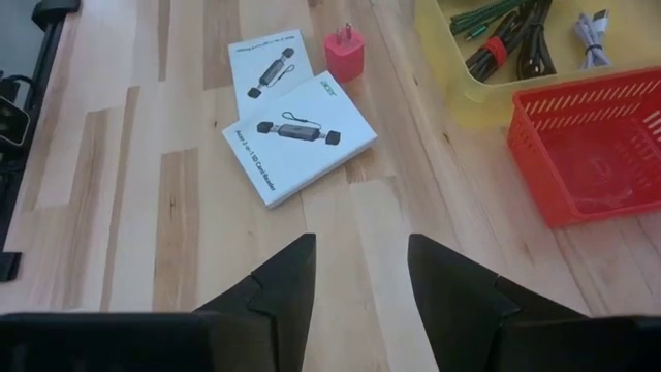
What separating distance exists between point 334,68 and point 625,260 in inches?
11.95

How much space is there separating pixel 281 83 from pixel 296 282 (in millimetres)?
301

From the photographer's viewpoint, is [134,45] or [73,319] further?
[134,45]

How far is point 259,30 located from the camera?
407 mm

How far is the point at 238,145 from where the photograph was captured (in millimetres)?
303

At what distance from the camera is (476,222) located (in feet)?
0.93

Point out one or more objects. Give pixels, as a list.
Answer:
- red-and-black cable [496, 49]
- silver cable [593, 24]

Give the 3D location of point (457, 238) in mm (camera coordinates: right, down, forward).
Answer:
(105, 42, 279)

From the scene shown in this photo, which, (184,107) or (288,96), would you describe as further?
(184,107)

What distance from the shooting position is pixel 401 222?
11.36 inches

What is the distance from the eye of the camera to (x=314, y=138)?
301 millimetres

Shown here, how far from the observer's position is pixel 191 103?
362mm

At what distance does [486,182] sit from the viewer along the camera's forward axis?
0.982ft

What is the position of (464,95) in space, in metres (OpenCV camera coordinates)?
(0.115, -0.081, 0.291)

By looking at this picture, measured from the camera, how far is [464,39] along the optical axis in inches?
14.60

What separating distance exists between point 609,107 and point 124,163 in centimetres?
46.0

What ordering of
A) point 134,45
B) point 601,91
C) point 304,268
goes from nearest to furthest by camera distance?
point 304,268 → point 601,91 → point 134,45

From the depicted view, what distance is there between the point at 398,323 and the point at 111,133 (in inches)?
13.37
